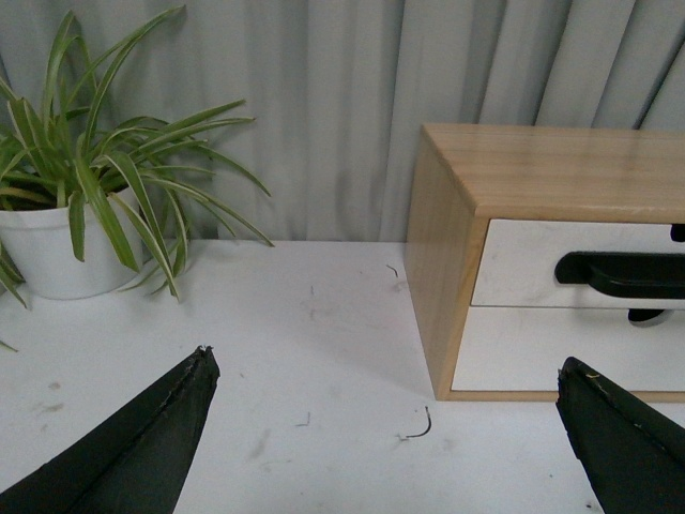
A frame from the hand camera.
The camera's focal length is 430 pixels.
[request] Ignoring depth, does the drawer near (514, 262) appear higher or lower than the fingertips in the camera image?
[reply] The drawer near (514, 262) is higher in the camera image.
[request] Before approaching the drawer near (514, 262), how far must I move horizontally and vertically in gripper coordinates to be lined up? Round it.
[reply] Go 13 cm to the right and 10 cm down.
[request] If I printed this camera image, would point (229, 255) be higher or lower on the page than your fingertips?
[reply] In the camera image, point (229, 255) appears higher than the fingertips.
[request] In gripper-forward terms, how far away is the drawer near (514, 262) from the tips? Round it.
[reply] Approximately 21 cm.
